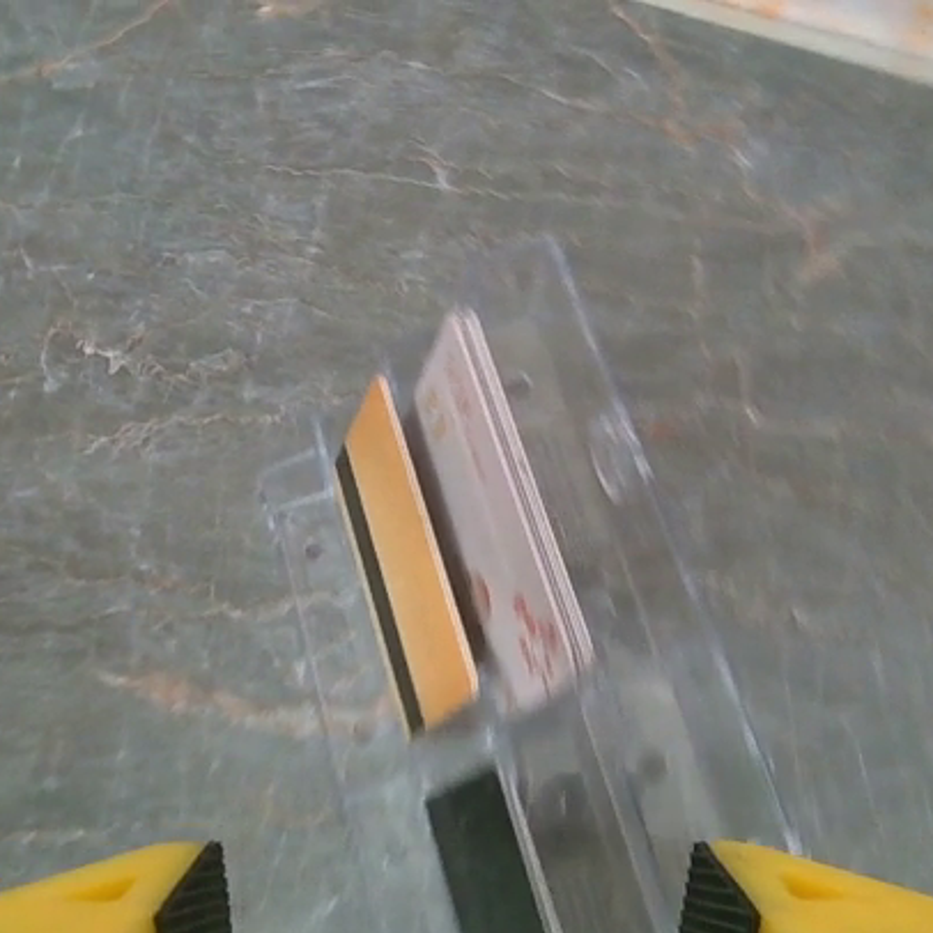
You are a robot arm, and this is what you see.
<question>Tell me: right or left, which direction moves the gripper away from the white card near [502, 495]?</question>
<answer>left</answer>
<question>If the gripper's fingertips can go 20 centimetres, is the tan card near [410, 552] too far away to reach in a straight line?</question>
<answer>no</answer>
